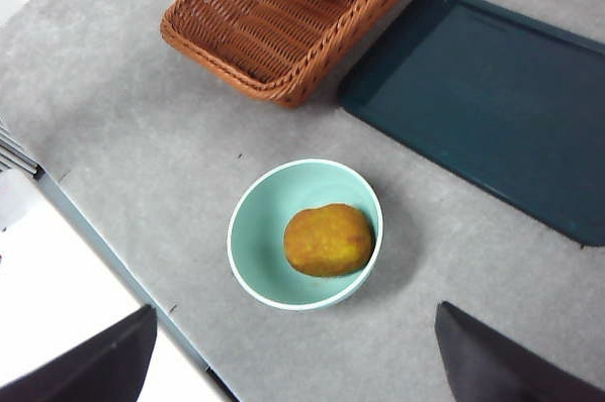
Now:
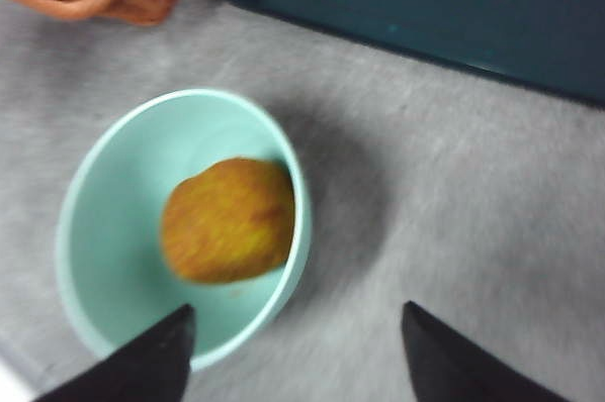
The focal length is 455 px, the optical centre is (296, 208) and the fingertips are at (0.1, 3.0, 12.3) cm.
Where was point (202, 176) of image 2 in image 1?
[321, 209]
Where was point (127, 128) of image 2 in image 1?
[281, 172]
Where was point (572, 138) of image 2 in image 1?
[535, 241]
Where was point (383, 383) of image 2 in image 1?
[398, 355]
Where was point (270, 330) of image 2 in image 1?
[333, 310]
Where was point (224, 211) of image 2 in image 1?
[332, 231]
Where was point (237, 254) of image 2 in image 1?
[334, 256]
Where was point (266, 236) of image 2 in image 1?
[352, 251]
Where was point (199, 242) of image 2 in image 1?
[313, 245]
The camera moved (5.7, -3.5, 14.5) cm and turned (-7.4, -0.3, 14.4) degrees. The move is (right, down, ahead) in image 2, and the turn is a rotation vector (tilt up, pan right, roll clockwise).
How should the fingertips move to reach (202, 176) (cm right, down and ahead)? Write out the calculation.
In image 1: (321, 209)
Lens distortion: small
With the camera's turn undone = (321, 209) rotated by (7.4, 0.3, -14.4) degrees = (316, 144)
Parallax in x = 316 - 202 = 114 px
Pixels from centre = 316 - 296 = 20 px
Depth = (focal length * move right - pixels from centre * move ahead) / parallax = (455 * 5.7 - 20 * 14.5) / 114 = (2593.5 - 290) / 114 = 2303.5 / 114 = 20.2 cm
Right of the camera = (x - centre x) * depth / focal length = (202 - 296) * 20.2 / 455 = -4.2 cm
Down from the camera = (y - centre y) * depth / focal length = (176 - 208) * 20.2 / 455 = -1.4 cm
Offset = (right, down, depth) - fingertips = (-4.2, -1.4, 20.2) - (0.1, 3.0, 12.3) = (-4.3, -4.4, 7.9) cm
Between the fingers? no
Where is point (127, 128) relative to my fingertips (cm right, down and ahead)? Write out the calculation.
In image 1: (281, 172)
Lens distortion: small
With the camera's turn undone = (281, 172) rotated by (7.4, 0.3, -14.4) degrees = (267, 117)
Parallax in x = 267 - 127 = 140 px
Pixels from centre = 267 - 296 = -29 px
Depth = (focal length * move right - pixels from centre * move ahead) / parallax = (455 * 5.7 - (-29) * 14.5) / 140 = (2593.5 - (-420.5)) / 140 = 3014 / 140 = 21.5 cm
Right of the camera = (x - centre x) * depth / focal length = (127 - 296) * 21.5 / 455 = -8.0 cm
Down from the camera = (y - centre y) * depth / focal length = (128 - 208) * 21.5 / 455 = -3.8 cm
Offset = (right, down, depth) - fingertips = (-8.0, -3.8, 21.5) - (0.1, 3.0, 12.3) = (-8.1, -6.8, 9.2) cm
Between the fingers? no
